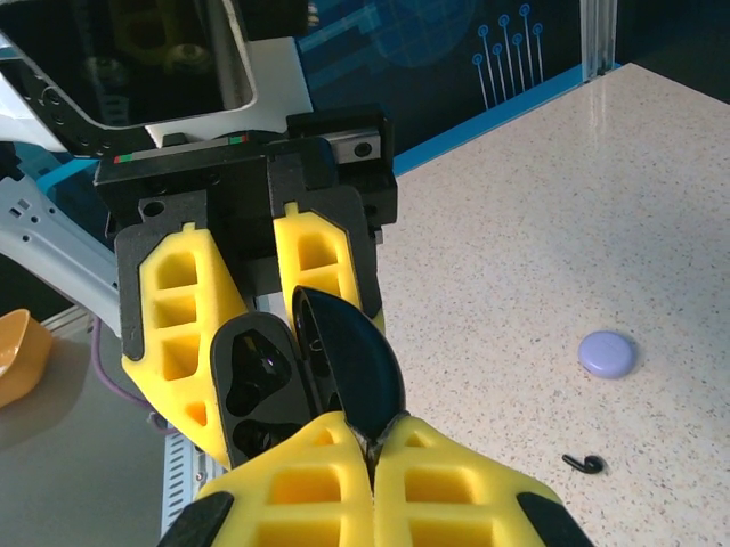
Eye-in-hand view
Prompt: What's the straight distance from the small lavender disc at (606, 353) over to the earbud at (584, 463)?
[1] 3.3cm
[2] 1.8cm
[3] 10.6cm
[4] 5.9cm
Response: [3] 10.6cm

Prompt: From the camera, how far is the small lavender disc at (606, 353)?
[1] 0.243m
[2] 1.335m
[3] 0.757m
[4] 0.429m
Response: [4] 0.429m

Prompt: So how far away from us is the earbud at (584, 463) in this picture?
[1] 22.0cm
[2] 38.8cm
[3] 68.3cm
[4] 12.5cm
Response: [2] 38.8cm

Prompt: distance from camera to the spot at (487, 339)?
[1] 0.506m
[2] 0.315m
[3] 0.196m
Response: [1] 0.506m

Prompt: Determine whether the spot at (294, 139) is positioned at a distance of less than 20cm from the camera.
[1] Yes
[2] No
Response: [1] Yes

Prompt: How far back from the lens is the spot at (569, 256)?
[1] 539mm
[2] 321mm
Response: [1] 539mm

